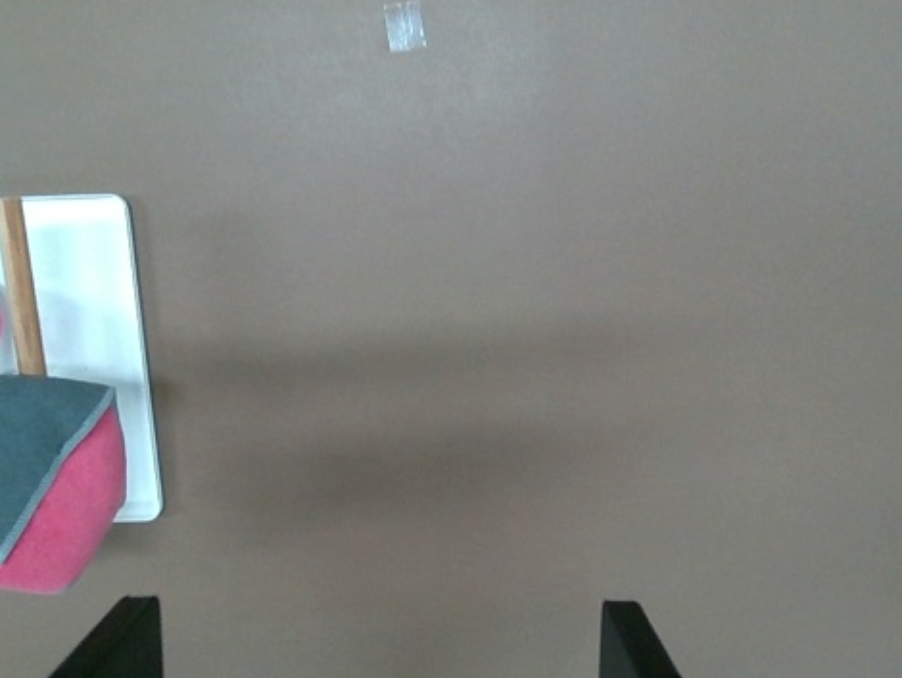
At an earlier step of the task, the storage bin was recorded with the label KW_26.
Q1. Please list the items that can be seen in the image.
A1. Tray, wooden stick, cloths, clear tape, gripper fingers

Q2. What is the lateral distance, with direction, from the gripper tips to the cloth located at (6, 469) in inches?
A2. left by 9.2

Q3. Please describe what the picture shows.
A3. The picture shows a plain brownish-grey surface with a white tray at the left holding a wooden stick and grey and pink cloths, a small shiny piece of tape at the top, and two dark gripper fingers at the bottom.

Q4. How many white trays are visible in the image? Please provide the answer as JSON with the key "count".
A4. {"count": 1}

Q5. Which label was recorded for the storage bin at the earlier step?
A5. The label recorded for the storage bin was KW_26.

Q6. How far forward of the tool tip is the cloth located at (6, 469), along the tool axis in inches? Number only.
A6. 10.1

